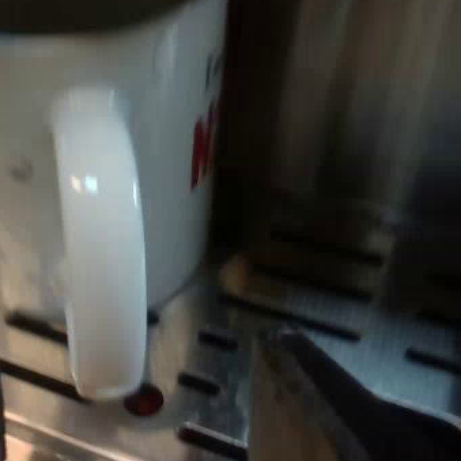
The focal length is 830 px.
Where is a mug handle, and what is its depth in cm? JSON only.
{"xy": [98, 177], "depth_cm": 15.9}
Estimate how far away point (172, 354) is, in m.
0.23
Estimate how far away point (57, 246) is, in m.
0.21
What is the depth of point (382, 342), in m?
0.23
